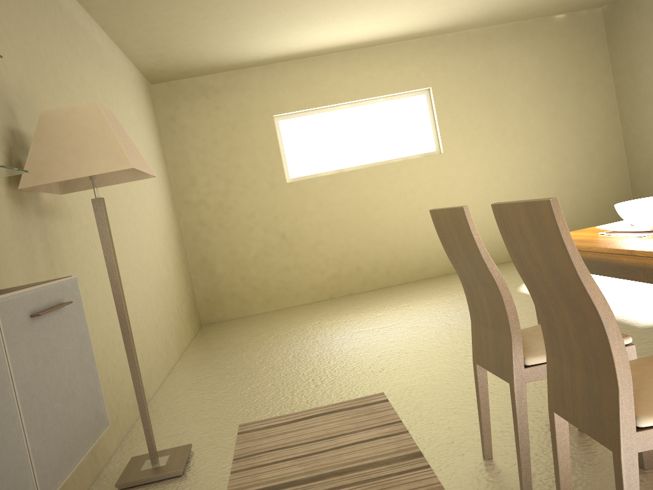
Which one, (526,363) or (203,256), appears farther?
(203,256)

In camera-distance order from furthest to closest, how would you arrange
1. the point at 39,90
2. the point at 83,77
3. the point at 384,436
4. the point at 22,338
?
1. the point at 83,77
2. the point at 39,90
3. the point at 384,436
4. the point at 22,338

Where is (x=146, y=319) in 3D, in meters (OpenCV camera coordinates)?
(-1.40, 0.58, 4.39)

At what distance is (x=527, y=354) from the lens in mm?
1943

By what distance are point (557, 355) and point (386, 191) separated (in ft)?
18.5

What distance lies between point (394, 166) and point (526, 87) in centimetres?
199

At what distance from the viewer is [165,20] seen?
495cm

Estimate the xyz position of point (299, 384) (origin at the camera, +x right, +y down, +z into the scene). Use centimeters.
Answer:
(-18, 92, 375)

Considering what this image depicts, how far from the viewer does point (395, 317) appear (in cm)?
528

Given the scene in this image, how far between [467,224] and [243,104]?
5517 mm

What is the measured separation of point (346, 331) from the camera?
16.7ft

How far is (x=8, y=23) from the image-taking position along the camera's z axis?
9.42ft

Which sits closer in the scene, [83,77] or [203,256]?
[83,77]

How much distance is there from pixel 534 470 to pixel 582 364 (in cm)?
83

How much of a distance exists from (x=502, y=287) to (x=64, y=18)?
3.49m

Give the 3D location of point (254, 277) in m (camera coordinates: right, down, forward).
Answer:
(-0.90, 0.41, 7.02)

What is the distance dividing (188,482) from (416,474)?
3.47ft

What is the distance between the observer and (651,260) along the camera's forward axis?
167 centimetres

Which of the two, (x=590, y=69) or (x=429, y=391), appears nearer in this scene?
(x=429, y=391)

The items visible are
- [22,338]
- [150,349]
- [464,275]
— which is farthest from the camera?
[150,349]

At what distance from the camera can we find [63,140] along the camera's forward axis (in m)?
2.52

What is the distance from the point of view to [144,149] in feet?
18.5

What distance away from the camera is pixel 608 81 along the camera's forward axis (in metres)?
7.35
